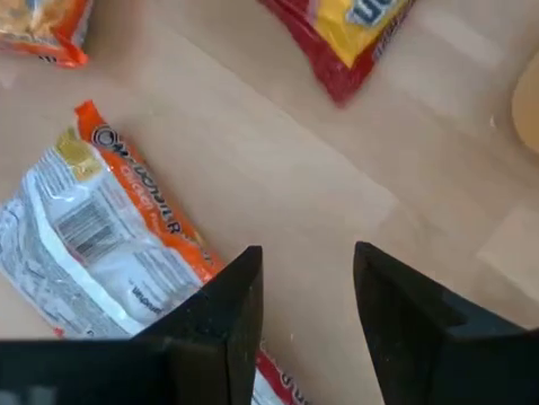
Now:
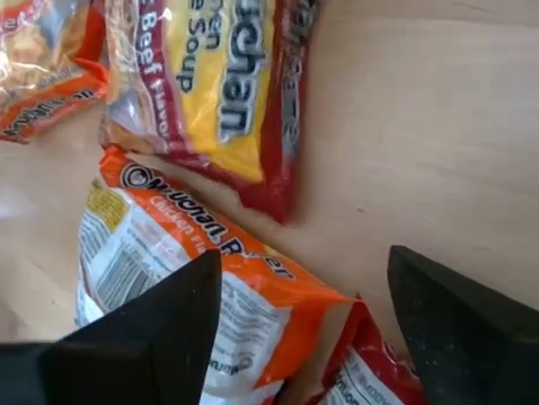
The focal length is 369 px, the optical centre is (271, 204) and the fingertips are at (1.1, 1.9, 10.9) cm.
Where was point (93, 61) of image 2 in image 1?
[68, 41]
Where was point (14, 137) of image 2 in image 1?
out of view
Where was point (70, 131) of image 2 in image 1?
out of view
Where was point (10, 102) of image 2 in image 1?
out of view
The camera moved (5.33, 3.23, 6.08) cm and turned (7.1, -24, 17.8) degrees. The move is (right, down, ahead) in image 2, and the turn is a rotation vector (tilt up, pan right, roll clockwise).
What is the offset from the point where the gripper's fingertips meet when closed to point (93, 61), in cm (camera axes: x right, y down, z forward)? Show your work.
Match in image 1: (68, 41)
Lens distortion: small
With the camera's turn undone = (68, 41) rotated by (-7.1, 24, -17.8) degrees = (216, 147)
Shift in x = 216 - 93 = 123 px
Pixels from centre = 216 - 271 = -55 px
Depth = (focal length * move right - pixels from centre * move ahead) / shift = (369 * 5.33 - (-55) * 6.08) / 123 = (1966.77 - (-334.4)) / 123 = 2301.17 / 123 = 18.7 cm
Right of the camera = (x - centre x) * depth / focal length = (93 - 271) * 18.7 / 369 = -9.0 cm
Down from the camera = (y - centre y) * depth / focal length = (61 - 204) * 18.7 / 369 = -7.2 cm
From the fingertips = (right, down, depth) - fingertips = (-9.0, -7.2, 18.7) - (1.1, 1.9, 10.9) = (-10.1, -9.1, 7.8) cm
Between the fingers? no
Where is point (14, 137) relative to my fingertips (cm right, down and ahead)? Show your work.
Match in image 1: out of view, so can't triangulate
Depth ~ 24.7 cm
Right of the camera ~ -17.5 cm
Down from the camera ~ -4.6 cm
From the fingertips = (right, down, depth) - fingertips = (-17.5, -4.6, 24.7) - (1.1, 1.9, 10.9) = (-18.6, -6.5, 13.8) cm
Between the fingers? no
